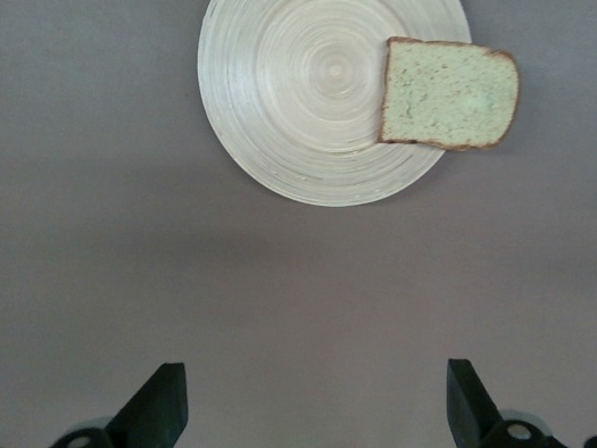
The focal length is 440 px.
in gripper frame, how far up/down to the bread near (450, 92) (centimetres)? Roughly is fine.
You'd move 15 cm up.
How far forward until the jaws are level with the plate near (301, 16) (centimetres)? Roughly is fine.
I'd say 35 cm.
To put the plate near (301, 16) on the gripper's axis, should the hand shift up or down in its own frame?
It's up in the gripper's frame.
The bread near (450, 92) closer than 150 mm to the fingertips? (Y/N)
N
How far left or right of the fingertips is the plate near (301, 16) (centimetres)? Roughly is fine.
Maybe 4 cm left.
